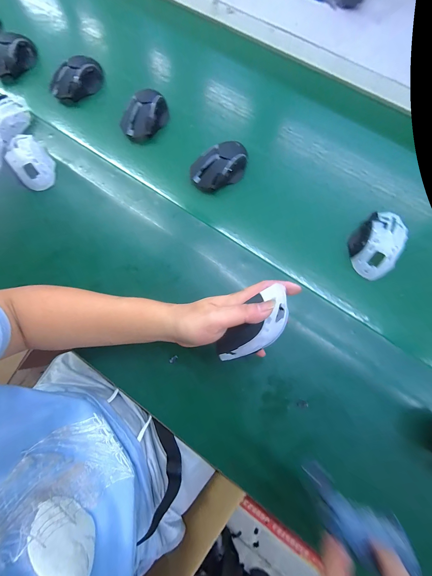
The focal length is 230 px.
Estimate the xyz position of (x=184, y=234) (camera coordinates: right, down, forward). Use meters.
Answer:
(-0.055, -0.093, 0.400)

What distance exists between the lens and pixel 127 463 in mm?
305

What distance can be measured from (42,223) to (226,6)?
1.983ft

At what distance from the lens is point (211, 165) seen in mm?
397

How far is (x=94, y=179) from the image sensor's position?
0.420m

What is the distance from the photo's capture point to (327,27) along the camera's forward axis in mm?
494

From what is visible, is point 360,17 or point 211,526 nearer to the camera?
point 211,526

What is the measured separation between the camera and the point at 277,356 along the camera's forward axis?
0.354 metres

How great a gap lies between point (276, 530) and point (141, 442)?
38.7 cm

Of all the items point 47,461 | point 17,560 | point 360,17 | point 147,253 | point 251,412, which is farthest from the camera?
point 360,17

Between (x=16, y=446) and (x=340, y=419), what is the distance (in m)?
0.397

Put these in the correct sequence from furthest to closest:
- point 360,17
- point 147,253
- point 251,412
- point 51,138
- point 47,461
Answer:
point 360,17 → point 51,138 → point 147,253 → point 251,412 → point 47,461

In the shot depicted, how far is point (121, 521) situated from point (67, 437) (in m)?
0.116

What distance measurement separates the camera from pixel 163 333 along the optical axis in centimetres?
27.4

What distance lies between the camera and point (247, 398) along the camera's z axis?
348 millimetres

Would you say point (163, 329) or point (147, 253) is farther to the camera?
point (147, 253)

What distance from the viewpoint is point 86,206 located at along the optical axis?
419 mm

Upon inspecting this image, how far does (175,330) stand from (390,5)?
83.5cm

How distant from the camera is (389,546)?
0.700 ft

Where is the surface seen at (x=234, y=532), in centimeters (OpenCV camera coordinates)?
(4.0, 52.9, 49.2)

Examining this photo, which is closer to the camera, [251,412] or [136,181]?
[251,412]

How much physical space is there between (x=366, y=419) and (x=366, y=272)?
22.4cm

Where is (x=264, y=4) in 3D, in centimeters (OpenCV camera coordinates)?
(11.6, -67.7, 54.4)
